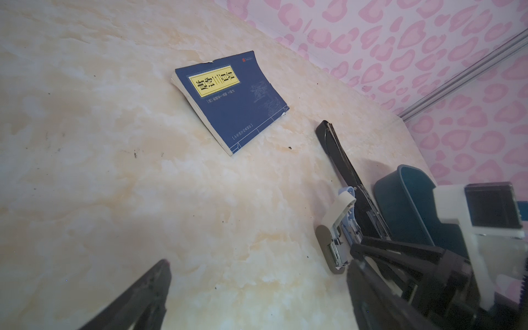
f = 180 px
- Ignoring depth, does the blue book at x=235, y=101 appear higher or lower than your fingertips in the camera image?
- The blue book at x=235, y=101 is higher in the camera image.
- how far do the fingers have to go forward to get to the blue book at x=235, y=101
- 24.8 centimeters along the approach axis.
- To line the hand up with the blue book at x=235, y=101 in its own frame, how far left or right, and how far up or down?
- The gripper should go 3.1 centimeters to the left and 4.0 centimeters up.
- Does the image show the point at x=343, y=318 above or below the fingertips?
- The point at x=343, y=318 appears below the fingertips in the image.
